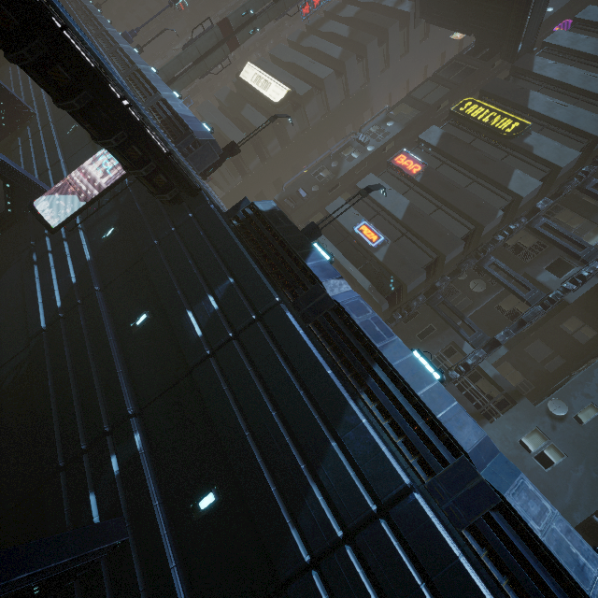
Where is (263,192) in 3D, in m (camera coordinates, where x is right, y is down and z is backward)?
(-4.65, -14.07, -39.66)

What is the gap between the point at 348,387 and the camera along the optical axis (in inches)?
324

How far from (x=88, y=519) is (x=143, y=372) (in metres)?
4.23

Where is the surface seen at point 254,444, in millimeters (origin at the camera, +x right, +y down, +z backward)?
(-1197, 3918, -8062)

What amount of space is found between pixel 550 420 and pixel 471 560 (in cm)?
1418

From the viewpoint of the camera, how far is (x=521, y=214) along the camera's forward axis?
18.9m

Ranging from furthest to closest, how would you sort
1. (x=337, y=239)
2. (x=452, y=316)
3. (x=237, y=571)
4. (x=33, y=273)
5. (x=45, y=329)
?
1. (x=337, y=239)
2. (x=452, y=316)
3. (x=33, y=273)
4. (x=45, y=329)
5. (x=237, y=571)

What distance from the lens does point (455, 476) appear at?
6.75 meters

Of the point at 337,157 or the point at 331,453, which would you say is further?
the point at 337,157

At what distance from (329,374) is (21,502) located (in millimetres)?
11200

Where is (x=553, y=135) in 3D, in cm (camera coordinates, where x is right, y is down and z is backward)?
(1690, -1088, -1984)

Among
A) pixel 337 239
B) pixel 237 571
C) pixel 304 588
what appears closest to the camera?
pixel 304 588

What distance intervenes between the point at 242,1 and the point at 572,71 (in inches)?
2002

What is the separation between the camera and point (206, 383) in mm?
9164

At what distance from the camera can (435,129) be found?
74.4 feet

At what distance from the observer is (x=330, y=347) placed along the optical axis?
892 centimetres

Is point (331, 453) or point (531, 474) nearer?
point (331, 453)

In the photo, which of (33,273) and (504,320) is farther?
(504,320)

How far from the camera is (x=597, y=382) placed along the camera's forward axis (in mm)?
16141

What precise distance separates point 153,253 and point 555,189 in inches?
933

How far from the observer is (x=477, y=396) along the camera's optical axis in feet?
60.3

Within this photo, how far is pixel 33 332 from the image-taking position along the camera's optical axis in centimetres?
1273

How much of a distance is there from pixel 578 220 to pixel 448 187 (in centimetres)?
876
